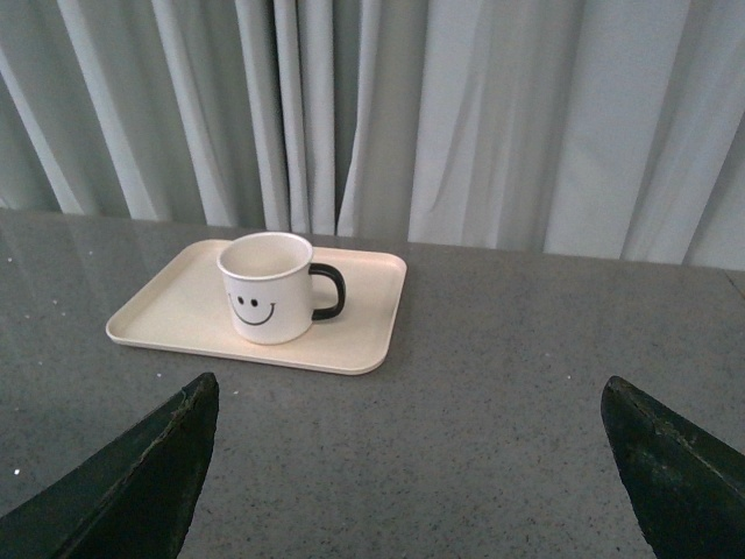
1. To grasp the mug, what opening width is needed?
0.111 m
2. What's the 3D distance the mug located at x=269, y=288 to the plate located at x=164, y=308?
0.182 m
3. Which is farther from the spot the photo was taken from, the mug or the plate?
the plate
